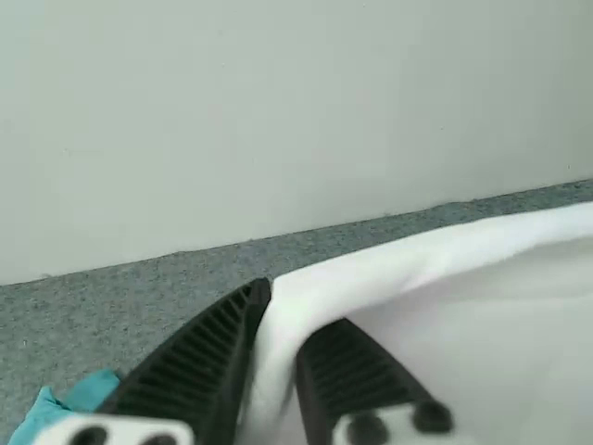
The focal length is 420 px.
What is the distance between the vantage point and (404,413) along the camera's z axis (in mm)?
77

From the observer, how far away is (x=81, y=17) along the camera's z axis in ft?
1.428

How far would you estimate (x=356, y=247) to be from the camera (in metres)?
0.598

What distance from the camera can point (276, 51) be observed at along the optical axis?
1.598ft

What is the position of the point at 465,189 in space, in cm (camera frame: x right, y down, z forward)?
(26.3, -5.2, 64.8)

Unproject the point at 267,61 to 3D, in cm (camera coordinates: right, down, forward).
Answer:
(-3.3, -19.0, 49.2)

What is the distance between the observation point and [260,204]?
0.597 meters

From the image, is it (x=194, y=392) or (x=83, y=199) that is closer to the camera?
(x=194, y=392)

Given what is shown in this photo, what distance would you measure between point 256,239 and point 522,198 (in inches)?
16.54

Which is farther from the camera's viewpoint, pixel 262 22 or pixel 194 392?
pixel 262 22

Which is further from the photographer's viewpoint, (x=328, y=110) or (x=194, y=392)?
(x=328, y=110)

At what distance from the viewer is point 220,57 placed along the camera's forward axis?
48.0 centimetres

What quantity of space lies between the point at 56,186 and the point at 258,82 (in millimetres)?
284

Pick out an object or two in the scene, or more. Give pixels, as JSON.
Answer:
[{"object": "cloth", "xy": [445, 316]}]

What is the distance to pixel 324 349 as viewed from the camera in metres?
0.106

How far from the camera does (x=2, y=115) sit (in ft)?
1.549

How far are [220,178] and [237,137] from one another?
62 millimetres

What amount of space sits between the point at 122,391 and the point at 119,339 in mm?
457
